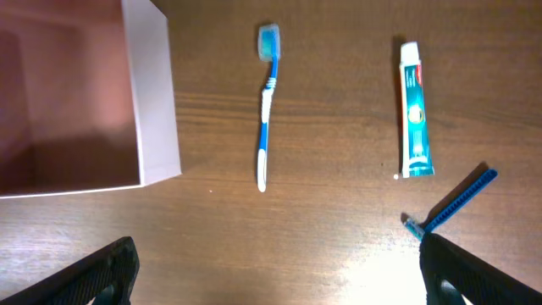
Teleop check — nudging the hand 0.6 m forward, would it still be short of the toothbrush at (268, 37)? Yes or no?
no
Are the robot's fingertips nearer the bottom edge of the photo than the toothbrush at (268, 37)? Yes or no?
Yes.
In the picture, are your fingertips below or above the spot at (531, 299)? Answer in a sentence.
In the picture, the fingertips are above the spot at (531, 299).
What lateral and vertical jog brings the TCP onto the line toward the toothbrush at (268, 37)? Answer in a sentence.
Adjust 0.00 m to the left and 0.06 m up.
